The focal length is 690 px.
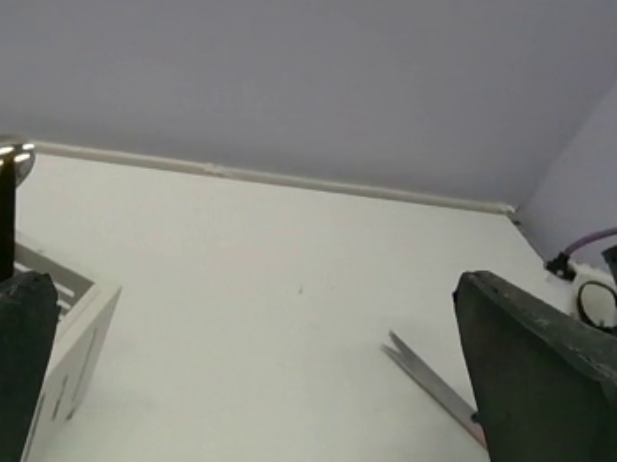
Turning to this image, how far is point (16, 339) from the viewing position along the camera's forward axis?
0.420ft

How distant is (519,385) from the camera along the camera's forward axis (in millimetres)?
118

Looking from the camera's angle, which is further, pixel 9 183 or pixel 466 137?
pixel 466 137

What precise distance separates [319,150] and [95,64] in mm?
323

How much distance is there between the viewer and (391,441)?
2.082ft

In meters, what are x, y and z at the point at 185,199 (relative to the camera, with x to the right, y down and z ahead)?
(-0.144, -0.037, 0.796)

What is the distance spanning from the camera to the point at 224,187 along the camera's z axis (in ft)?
2.784

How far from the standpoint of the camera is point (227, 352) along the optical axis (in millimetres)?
637

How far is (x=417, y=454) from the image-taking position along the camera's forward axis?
0.637 m

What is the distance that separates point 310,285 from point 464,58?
382mm

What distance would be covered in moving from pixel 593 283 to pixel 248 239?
36.8 centimetres

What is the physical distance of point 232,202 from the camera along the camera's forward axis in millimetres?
828

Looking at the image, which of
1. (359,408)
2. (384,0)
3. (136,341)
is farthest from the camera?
(384,0)

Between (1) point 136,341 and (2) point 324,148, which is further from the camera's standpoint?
(2) point 324,148

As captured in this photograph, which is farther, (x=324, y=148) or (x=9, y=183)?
(x=324, y=148)

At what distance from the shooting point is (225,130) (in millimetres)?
866

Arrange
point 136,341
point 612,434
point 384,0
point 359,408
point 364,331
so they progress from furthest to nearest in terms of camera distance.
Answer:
1. point 384,0
2. point 364,331
3. point 359,408
4. point 136,341
5. point 612,434

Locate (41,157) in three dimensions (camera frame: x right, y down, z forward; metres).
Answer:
(-0.296, -0.082, 0.746)

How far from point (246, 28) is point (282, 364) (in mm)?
381

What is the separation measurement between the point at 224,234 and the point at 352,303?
0.163 meters

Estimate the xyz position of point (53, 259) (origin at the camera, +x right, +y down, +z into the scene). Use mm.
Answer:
(-172, 19, 457)

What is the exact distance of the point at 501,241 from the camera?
103.3 centimetres

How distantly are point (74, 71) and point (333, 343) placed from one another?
1.336ft
